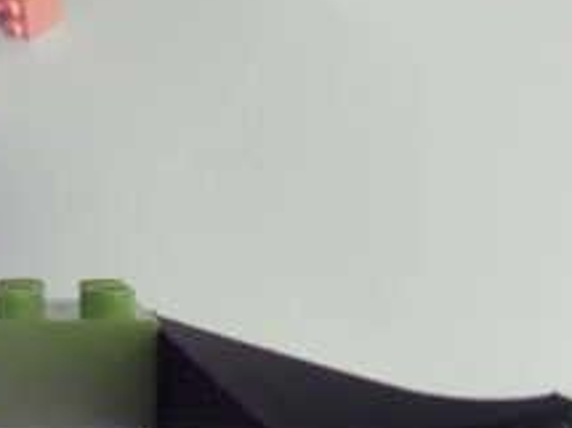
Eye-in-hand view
Measure how far the spot at 67,134 and the green brick near 65,357 are from each other. Use cm. Roughly is fine.
=> 17 cm
Which is further off, the spot at 57,184 or the green brick near 65,357?
=> The spot at 57,184 is further.
Give the depth of the spot at 325,152 relative to the camera. Use cm. Roughly is fine.
=> Somewhere near 28 cm.
Ranking the spot at 368,192 and the spot at 246,328 by distance from the camera, which comes out farther?
=> The spot at 368,192, by depth.
Camera distance of the spot at 368,307 in cm? Roughly is fine.
=> About 27 cm from the camera.
Depth estimate for the spot at 376,264, please. Use cm. Roughly is fine.
=> The spot at 376,264 sits about 28 cm away.
Find the distance between the spot at 67,134 and the camera. Use cm. Roughly is fine.
=> About 24 cm.
